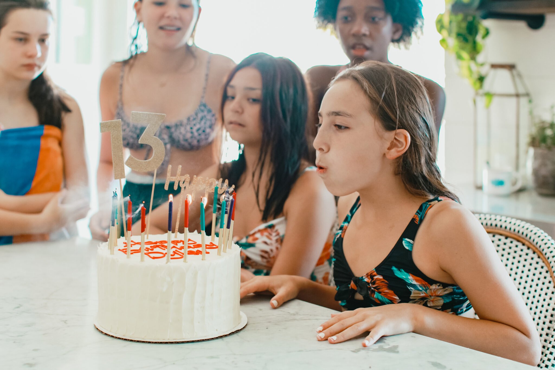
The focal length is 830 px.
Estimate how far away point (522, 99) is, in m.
2.517
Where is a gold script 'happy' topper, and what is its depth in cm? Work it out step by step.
Position in the image: (194, 183)
Opposite edges: (166, 178), (232, 188)
Size in pixels = √((232 − 166)² + (188 − 178)²) = 67 px
True size ≈ 10.6 cm
Depth = focal length × true size / size in pixels = 830 × 10.6 / 67 = 131.3 cm
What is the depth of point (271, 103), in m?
1.744
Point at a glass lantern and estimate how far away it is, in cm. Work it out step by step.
Position in the image: (502, 123)
Opposite edges: (480, 187), (505, 64)
Size in pixels = √((505 − 480)² + (187 − 64)²) = 126 px
True size ≈ 39.0 cm
Depth = focal length × true size / size in pixels = 830 × 39.0 / 126 = 256.9 cm
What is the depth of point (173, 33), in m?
1.820
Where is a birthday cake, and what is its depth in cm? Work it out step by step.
Position in the image: (168, 290)
Opposite edges: (98, 289), (238, 290)
Size in pixels = √((238 − 98)² + (290 − 289)²) = 140 px
True size ≈ 20.0 cm
Depth = focal length × true size / size in pixels = 830 × 20.0 / 140 = 118.6 cm
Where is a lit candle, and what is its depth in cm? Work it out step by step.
Position in the image: (169, 229)
Opposite edges: (167, 263), (171, 194)
Size in pixels = √((171 − 167)² + (263 − 194)²) = 69 px
True size ≈ 9.7 cm
Depth = focal length × true size / size in pixels = 830 × 9.7 / 69 = 116.7 cm
